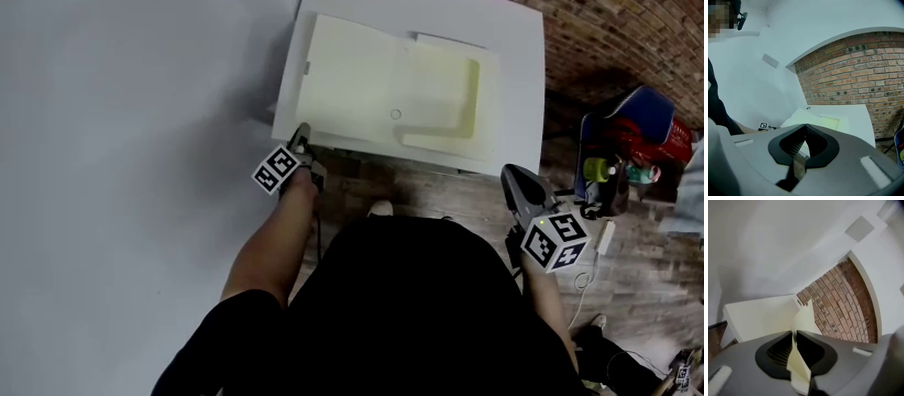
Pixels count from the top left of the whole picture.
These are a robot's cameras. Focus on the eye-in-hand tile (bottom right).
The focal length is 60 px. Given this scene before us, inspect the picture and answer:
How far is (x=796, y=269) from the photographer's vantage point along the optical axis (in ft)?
1.281

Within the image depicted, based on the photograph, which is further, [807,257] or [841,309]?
[841,309]

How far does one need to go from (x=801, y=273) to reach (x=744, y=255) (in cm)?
36.3

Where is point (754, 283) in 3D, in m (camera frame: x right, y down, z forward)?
(-0.277, -0.086, 0.280)

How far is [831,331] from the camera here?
0.682m

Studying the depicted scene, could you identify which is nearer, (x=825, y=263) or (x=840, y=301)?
(x=825, y=263)

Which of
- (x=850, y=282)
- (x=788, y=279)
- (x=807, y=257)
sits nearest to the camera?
(x=807, y=257)

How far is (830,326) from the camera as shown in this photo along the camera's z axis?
677mm

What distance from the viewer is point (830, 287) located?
647 millimetres

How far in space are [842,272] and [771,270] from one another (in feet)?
2.173

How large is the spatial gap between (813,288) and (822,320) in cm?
34.4

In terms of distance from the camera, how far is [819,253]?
1.224 ft

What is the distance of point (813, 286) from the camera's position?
2.141 feet

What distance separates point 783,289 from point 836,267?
58.3 centimetres

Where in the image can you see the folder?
(802,324)

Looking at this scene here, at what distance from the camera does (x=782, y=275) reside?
37.2 centimetres

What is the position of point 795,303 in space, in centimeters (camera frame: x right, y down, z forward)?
(-7.8, 4.4, 47.9)

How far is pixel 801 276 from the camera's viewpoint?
1.586 ft
